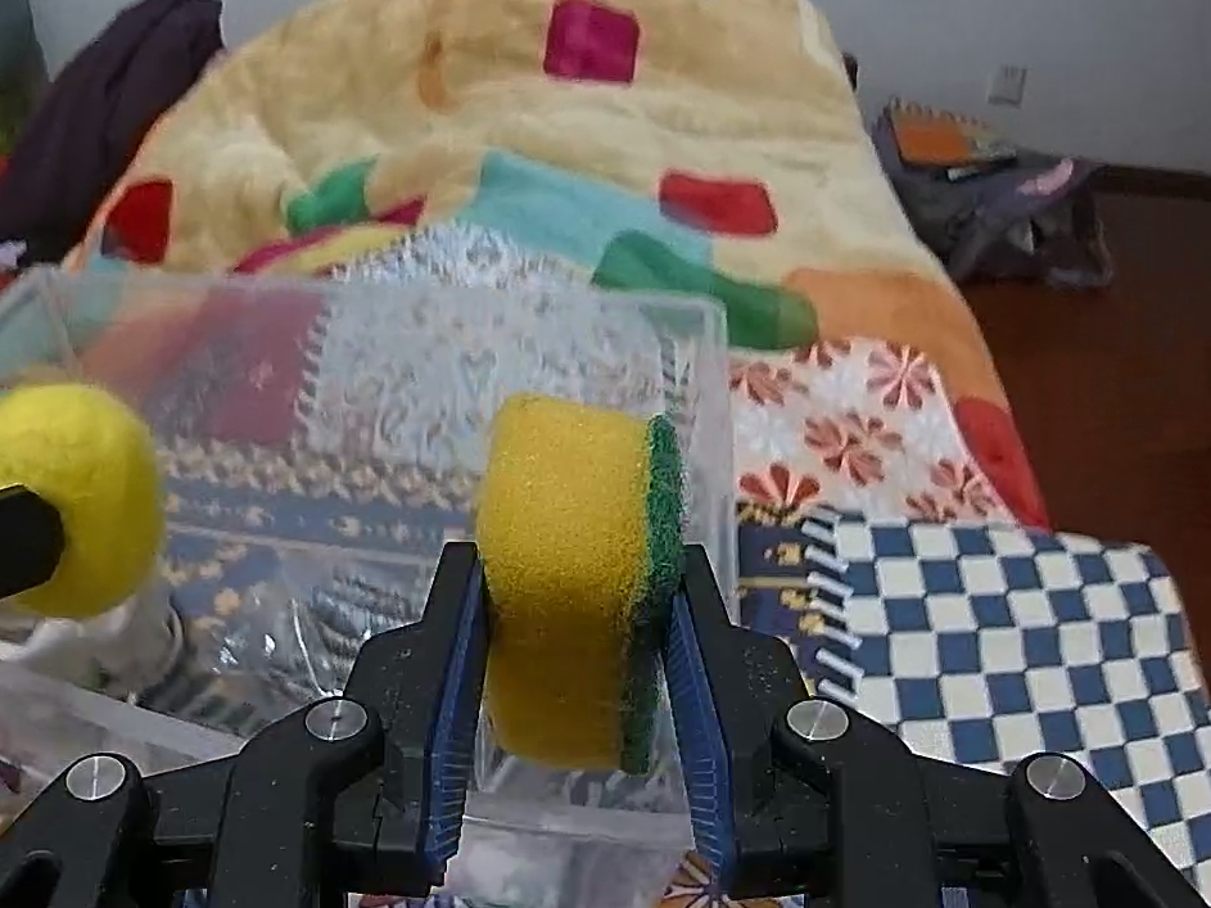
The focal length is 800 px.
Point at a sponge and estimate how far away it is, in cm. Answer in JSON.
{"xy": [577, 515], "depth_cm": 11.2}
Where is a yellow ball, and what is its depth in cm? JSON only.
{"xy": [71, 446], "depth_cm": 12.6}
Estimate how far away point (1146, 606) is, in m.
0.206
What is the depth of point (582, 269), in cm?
43.6
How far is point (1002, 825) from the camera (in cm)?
6.2
